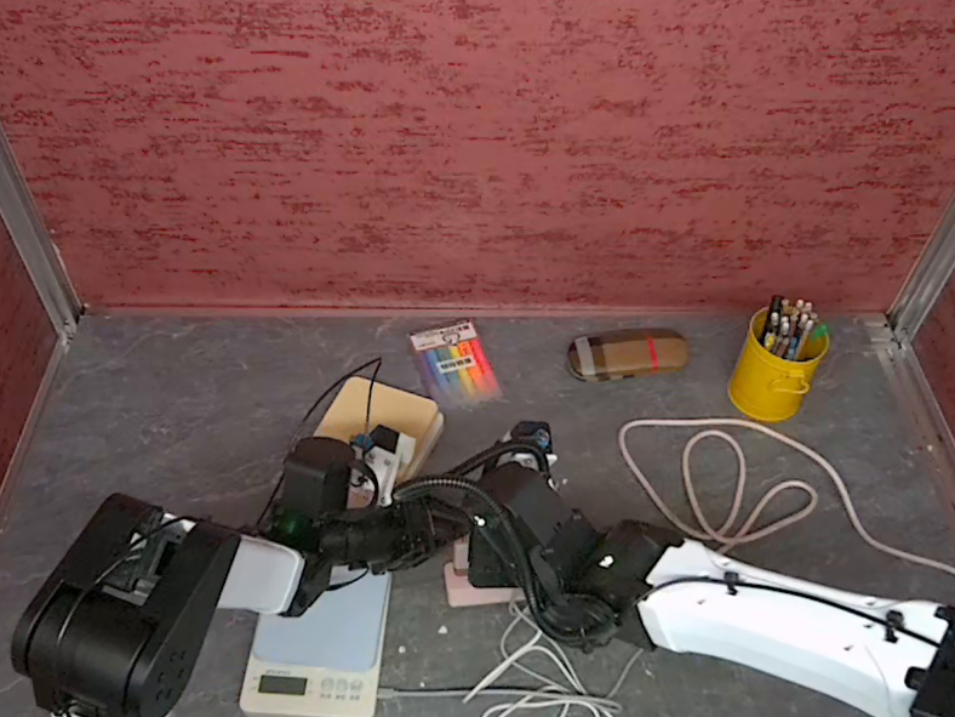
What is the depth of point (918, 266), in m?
1.198
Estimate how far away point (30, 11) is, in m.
0.933
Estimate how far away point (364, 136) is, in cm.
104.1
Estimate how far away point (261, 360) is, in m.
1.186
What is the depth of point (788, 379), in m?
1.048
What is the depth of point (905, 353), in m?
1.265
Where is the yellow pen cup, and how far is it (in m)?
(762, 385), 1.070 m
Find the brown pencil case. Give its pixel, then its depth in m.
(625, 353), 1.158 m
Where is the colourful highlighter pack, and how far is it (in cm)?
(455, 369), 115.6 cm
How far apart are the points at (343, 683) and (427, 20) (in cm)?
69.3
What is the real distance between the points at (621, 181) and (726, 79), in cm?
16.7
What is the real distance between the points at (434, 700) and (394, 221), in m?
0.591
